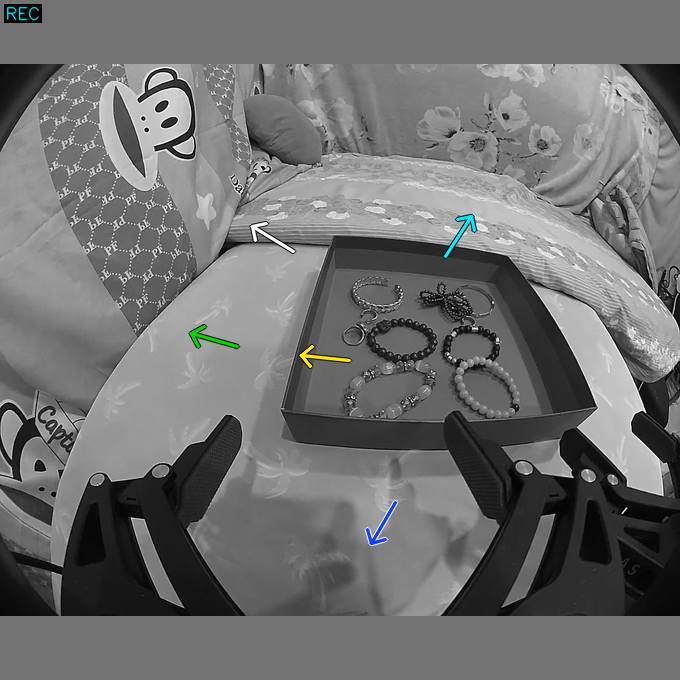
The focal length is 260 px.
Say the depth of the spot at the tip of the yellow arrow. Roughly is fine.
It's roughly 7 inches from the lens.
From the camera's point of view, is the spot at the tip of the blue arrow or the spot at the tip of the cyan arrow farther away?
The spot at the tip of the cyan arrow is further.
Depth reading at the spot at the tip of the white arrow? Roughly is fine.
It's about 15 inches away.
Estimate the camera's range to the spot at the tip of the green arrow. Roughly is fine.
The depth is 10 inches.
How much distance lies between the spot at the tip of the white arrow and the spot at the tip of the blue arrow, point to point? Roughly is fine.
Close to 18 inches.
